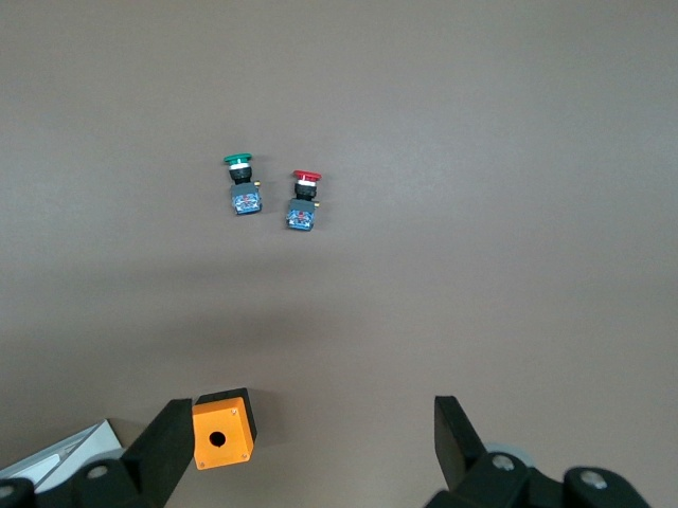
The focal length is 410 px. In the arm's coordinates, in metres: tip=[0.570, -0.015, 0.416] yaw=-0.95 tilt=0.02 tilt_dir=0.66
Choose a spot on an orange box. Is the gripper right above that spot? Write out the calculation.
Orange box: pixel (225, 429)
Where the gripper would land: (331, 268)
Offset right in the image ≈ -0.144 m
Offset up in the image ≈ -0.206 m
Image right, in the arm's axes = (cos(yaw), sin(yaw)) = (cos(-0.95), sin(-0.95)) = (0.582, -0.813)
Image up, in the arm's axes = (-sin(yaw), cos(yaw)) = (0.813, 0.582)
Move = offset right * image right + offset up * image up = -0.144 * (0.582, -0.813) + (-0.206) * (0.813, 0.582) = (-0.251, -0.003) m
Target = tip + move = (0.570, -0.015) + (-0.251, -0.003) = (0.319, -0.018) m
Distance to move = sqrt((-0.251)^2 + (-0.003)^2) = 0.251 m
Lined up (within 0.02 m)? 0.251 >= 0.02, so no
